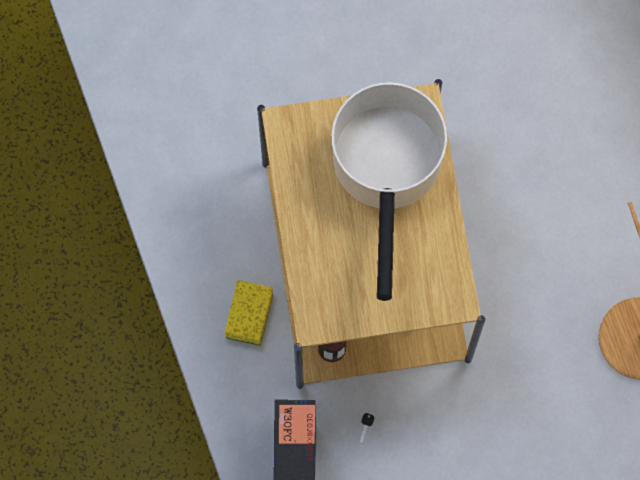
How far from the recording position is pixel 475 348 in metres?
3.10

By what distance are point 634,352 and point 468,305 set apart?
38.6cm

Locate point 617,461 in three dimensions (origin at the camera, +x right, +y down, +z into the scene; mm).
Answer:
(474, 353, 3151)

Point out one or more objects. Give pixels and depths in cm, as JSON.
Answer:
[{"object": "pot", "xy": [388, 156], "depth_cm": 300.1}]

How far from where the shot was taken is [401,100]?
2.99 metres

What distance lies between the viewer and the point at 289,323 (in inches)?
126.55

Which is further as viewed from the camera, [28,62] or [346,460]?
[28,62]

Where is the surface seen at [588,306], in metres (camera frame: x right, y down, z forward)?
(0.437, 0.108, 3.221)

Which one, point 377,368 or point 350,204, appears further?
point 377,368

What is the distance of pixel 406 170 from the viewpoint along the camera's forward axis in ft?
9.82

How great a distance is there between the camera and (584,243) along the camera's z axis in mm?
3251

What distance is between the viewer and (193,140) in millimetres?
3301

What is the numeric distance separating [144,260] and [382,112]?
49.9 cm

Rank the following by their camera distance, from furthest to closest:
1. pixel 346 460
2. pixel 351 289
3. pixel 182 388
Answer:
pixel 182 388
pixel 346 460
pixel 351 289

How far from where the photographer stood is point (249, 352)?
3.20 m

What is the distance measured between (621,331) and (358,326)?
19.87 inches

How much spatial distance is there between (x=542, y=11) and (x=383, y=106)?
1.580ft

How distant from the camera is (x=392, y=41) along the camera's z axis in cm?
335.0
